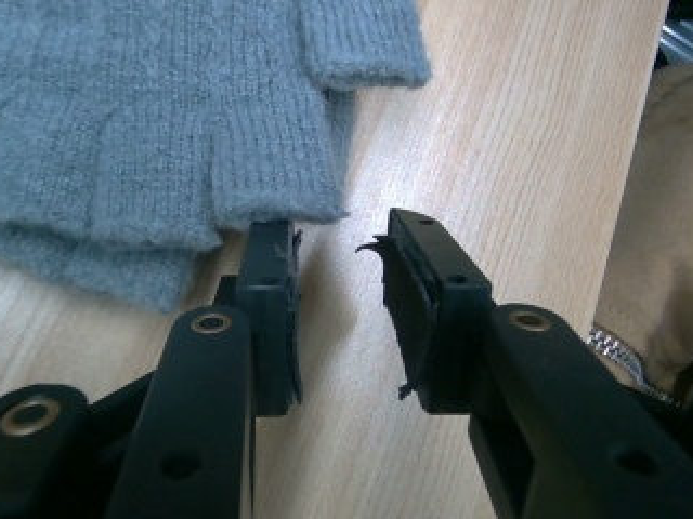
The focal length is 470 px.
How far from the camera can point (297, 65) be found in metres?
0.10

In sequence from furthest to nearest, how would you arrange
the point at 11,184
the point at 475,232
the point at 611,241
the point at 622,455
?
the point at 611,241 > the point at 475,232 > the point at 11,184 > the point at 622,455

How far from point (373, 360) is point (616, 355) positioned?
83mm

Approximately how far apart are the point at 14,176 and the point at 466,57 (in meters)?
0.12

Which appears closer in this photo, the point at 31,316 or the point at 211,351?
the point at 211,351

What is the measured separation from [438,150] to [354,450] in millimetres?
84

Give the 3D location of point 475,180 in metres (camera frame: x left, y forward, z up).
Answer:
(-0.036, 0.137, 0.023)

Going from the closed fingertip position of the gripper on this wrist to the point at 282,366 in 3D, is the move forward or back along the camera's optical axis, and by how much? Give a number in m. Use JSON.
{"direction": "back", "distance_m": 0.034}

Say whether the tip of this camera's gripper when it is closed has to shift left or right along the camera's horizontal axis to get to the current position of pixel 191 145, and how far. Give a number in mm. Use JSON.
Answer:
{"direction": "left", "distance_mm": 29}

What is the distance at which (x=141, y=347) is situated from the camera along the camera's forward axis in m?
0.10

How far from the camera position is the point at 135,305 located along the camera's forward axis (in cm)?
10.5

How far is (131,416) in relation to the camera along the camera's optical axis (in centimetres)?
6.3

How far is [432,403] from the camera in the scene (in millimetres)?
84

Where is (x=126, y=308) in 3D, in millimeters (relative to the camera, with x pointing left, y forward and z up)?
(50, 104, -11)

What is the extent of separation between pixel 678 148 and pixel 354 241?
0.14m

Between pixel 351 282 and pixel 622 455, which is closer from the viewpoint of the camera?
pixel 622 455

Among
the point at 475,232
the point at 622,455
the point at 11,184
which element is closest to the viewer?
the point at 622,455

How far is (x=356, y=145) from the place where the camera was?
0.13m

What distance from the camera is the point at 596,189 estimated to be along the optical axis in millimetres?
150

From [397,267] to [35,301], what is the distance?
0.08 m

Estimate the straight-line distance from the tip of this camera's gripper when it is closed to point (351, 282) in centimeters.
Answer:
1.8

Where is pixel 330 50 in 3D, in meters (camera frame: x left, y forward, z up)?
(0.004, 0.102, 0.045)

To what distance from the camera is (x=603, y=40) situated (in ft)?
0.52

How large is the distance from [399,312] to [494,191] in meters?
0.06

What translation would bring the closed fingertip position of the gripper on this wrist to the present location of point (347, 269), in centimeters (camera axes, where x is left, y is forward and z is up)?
(-0.4, 1.4, -0.7)

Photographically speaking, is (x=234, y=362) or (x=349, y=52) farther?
(x=349, y=52)

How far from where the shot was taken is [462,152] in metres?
0.14
